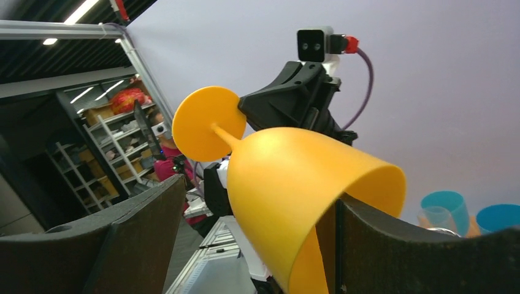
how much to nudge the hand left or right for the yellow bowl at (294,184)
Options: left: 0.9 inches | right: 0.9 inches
right: 0.9 inches

